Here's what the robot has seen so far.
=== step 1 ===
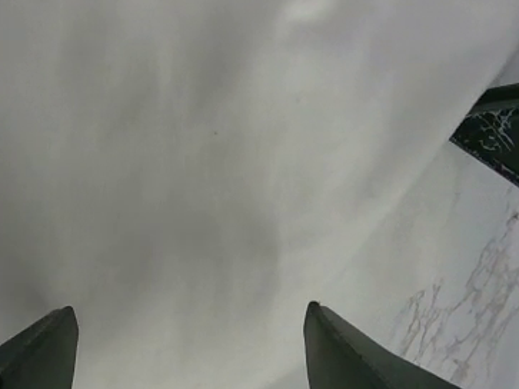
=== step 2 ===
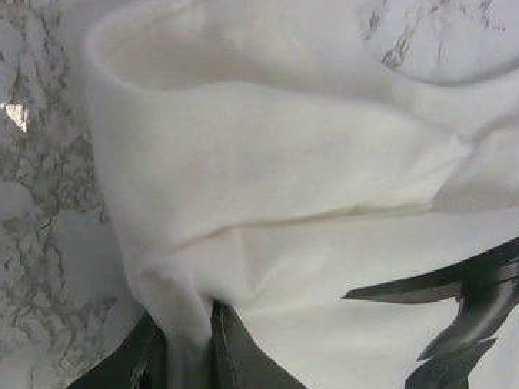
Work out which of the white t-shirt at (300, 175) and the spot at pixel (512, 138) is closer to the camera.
white t-shirt at (300, 175)
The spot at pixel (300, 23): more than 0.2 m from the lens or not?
No
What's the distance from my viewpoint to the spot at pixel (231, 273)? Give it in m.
0.135
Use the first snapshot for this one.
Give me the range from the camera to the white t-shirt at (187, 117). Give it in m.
0.170
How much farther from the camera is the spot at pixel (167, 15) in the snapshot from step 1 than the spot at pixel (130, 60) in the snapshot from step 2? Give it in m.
0.039
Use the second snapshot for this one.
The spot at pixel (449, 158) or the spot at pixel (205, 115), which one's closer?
spot at pixel (205, 115)
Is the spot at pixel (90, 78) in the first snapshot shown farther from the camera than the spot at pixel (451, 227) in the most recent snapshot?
No
